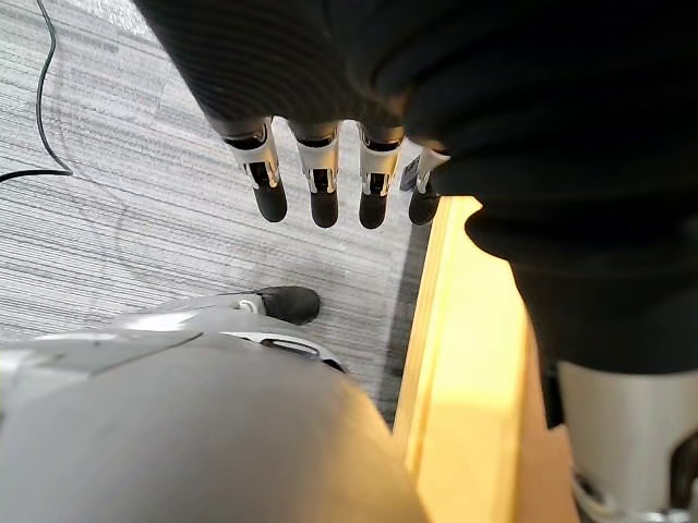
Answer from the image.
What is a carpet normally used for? A carpet is used to cover a floor and make it softer and quieter to walk on.
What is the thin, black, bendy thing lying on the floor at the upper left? It is a black cable.
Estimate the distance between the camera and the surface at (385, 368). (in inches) 24.7 inches.
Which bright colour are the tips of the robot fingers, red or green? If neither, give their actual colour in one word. Black
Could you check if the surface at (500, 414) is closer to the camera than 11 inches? No.
